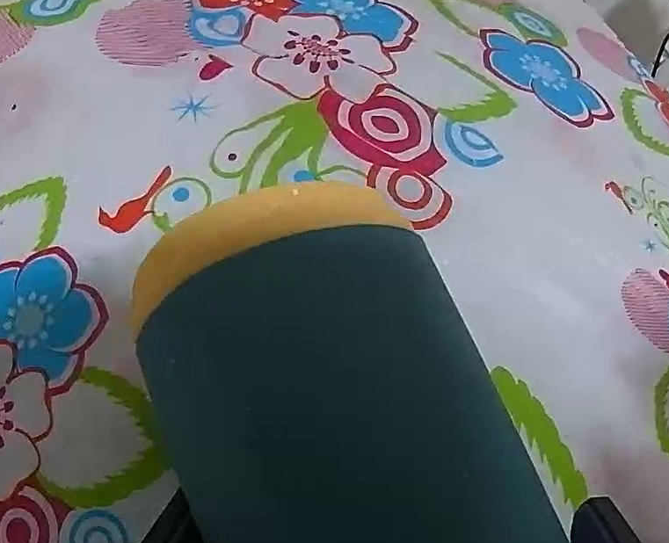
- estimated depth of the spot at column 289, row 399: 81 millimeters
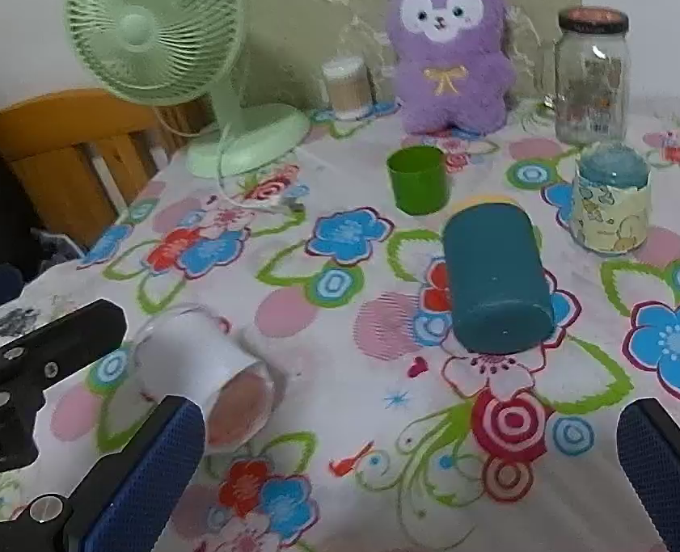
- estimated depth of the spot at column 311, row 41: 627 millimeters
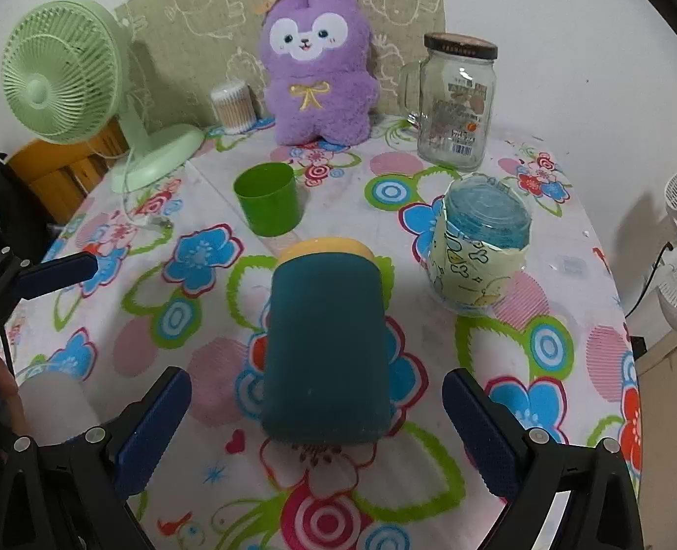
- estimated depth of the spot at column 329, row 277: 157 millimeters
